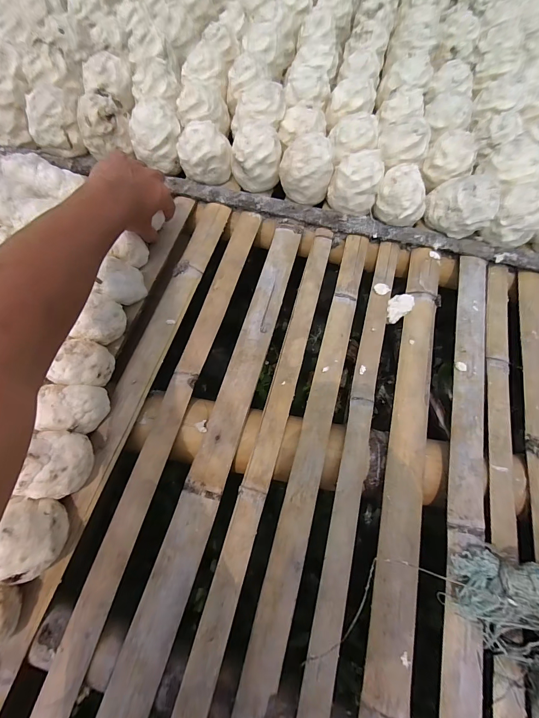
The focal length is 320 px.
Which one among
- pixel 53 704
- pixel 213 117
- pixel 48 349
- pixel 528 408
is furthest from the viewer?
pixel 213 117

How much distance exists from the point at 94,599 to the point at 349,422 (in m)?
0.340

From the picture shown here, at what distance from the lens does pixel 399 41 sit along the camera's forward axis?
61.8cm

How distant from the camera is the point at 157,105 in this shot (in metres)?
0.499

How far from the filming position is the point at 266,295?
1.584ft

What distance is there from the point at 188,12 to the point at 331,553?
93.8 cm

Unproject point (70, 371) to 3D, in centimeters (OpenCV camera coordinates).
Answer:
(-23.1, 1.4, 37.2)

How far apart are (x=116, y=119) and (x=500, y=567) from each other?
78.9 cm

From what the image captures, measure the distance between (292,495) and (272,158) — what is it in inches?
19.34

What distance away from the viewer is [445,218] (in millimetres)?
505

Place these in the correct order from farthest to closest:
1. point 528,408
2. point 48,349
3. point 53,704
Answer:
point 528,408, point 53,704, point 48,349

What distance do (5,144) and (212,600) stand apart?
2.529 feet

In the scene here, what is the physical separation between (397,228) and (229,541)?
52.2cm

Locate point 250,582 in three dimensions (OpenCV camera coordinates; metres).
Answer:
(-0.021, 0.239, 0.343)

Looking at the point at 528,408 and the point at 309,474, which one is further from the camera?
the point at 528,408

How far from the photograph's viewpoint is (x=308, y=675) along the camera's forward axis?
12.41 inches

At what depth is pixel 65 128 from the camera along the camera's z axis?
52.6cm

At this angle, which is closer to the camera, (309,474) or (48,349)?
(48,349)

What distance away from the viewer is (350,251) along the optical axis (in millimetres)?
529

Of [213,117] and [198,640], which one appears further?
[213,117]

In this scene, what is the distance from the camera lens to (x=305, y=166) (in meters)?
0.486

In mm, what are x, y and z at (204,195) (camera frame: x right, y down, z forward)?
(-110, -274, 540)

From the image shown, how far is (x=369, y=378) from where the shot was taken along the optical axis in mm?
446
